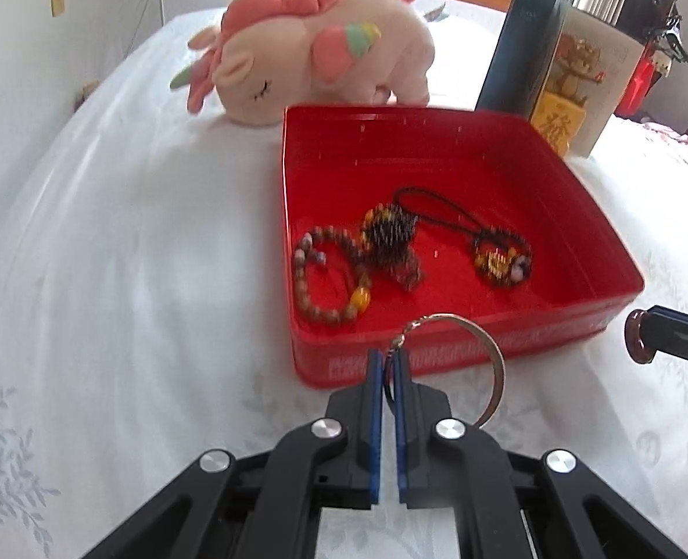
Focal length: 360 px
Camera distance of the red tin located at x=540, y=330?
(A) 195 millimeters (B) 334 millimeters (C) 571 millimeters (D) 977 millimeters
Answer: A
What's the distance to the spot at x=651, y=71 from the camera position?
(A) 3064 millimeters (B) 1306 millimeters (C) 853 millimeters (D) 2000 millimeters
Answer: B
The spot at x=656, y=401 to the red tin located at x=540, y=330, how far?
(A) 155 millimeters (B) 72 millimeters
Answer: A
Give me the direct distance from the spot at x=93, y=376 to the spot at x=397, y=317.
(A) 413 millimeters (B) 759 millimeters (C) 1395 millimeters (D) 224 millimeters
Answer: D
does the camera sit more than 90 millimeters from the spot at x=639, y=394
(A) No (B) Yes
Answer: B
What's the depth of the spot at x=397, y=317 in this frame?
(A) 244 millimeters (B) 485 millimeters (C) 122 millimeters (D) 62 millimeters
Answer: A
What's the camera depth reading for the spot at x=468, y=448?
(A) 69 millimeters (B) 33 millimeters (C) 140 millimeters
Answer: A
